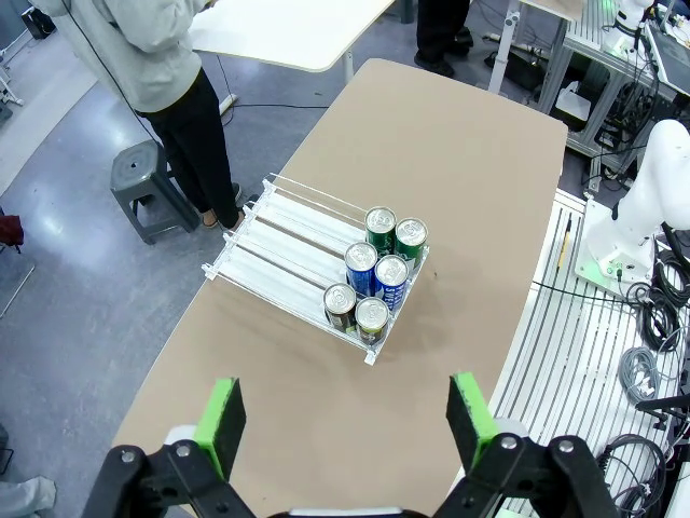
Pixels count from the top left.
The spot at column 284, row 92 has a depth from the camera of 227.3 centimeters.
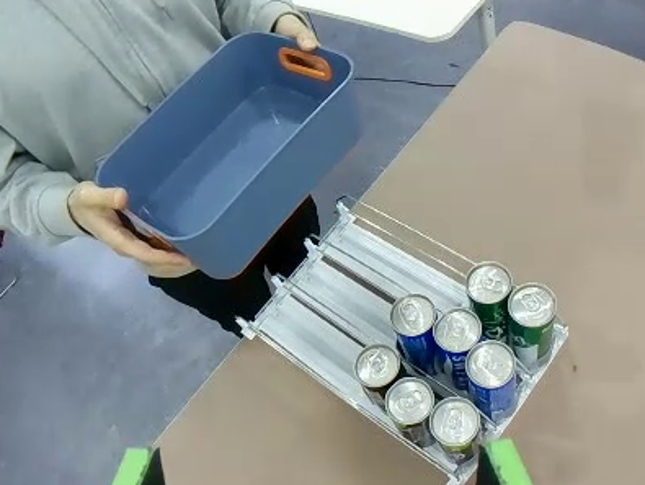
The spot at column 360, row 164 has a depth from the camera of 218.5 centimeters.
